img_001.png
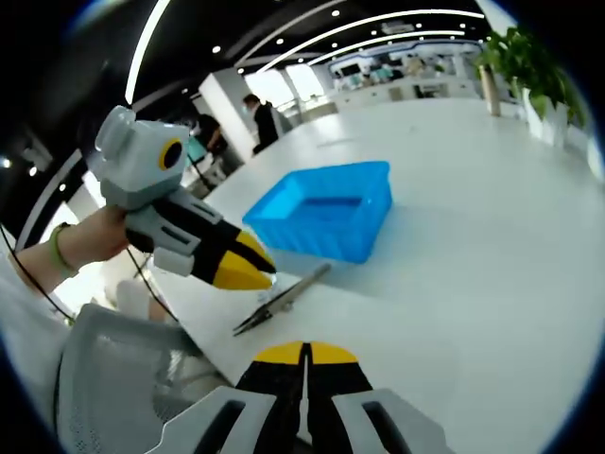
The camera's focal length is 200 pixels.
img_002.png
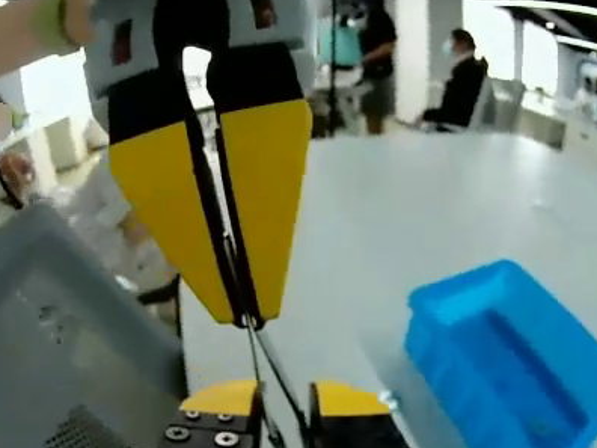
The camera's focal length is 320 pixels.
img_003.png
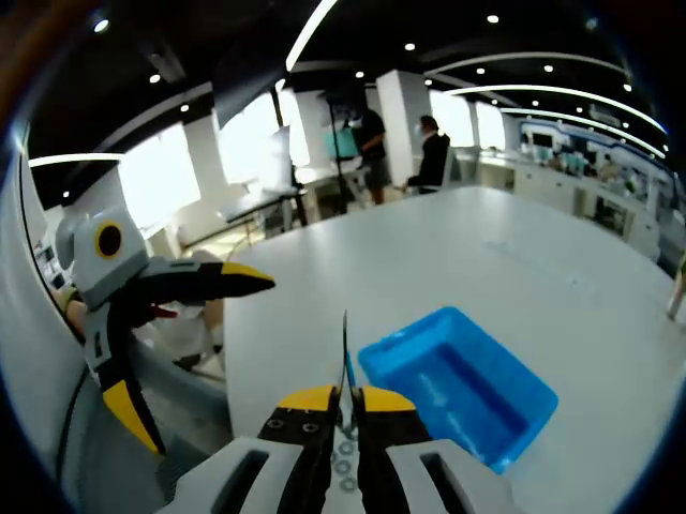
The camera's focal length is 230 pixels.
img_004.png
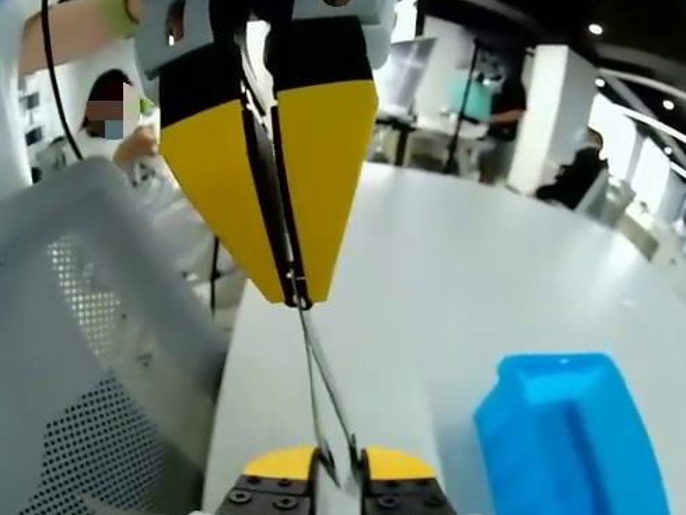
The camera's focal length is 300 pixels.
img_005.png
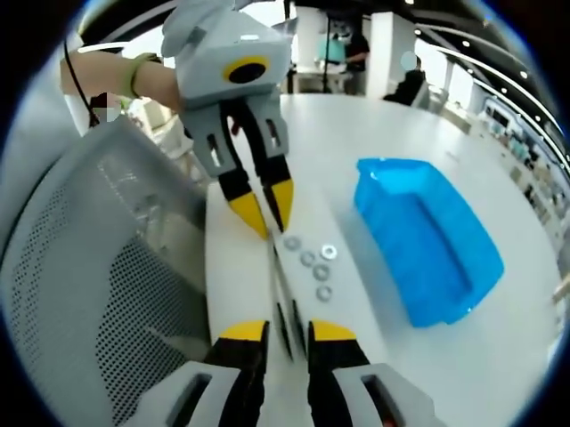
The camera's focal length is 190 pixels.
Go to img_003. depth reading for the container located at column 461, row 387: 201 mm
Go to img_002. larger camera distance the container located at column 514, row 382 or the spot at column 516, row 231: the spot at column 516, row 231
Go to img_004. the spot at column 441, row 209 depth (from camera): 480 mm
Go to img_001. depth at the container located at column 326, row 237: 192 mm
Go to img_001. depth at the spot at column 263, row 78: 3556 mm
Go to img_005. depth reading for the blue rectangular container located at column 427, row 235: 177 mm
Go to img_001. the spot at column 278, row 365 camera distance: 74 mm
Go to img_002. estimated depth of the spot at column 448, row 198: 467 mm
